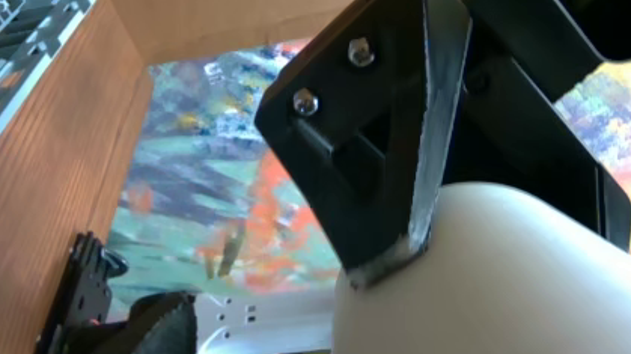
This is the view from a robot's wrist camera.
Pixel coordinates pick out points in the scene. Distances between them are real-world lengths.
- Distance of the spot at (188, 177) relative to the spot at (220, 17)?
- 431 millimetres.
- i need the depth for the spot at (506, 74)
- 144 millimetres.
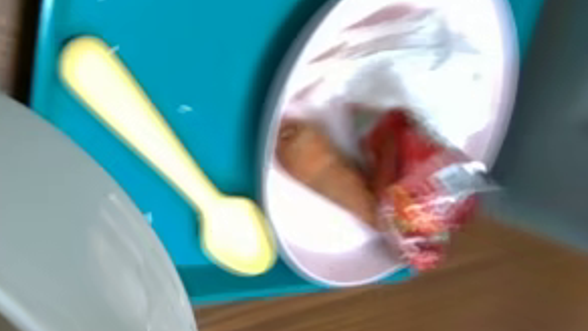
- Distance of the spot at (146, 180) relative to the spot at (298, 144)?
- 73 millimetres.
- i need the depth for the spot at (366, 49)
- 332 millimetres.
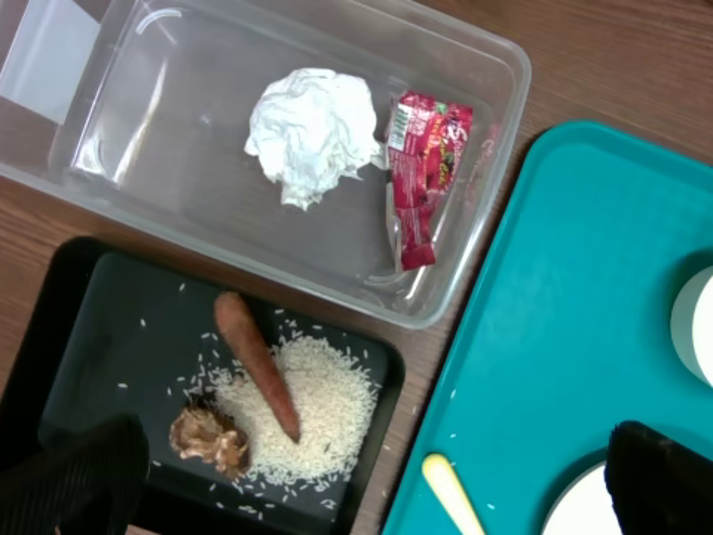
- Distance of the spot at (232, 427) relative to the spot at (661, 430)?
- 347 millimetres.
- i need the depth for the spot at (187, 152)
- 393 millimetres.
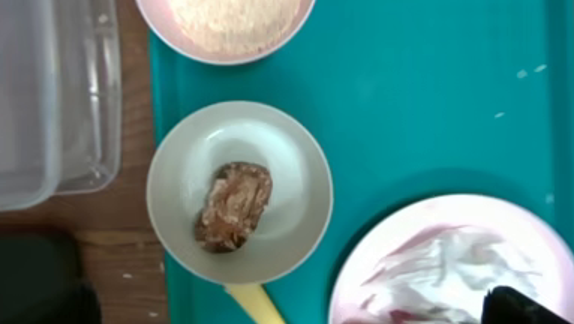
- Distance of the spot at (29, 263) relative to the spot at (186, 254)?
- 132 millimetres.
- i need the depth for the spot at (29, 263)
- 367 millimetres.
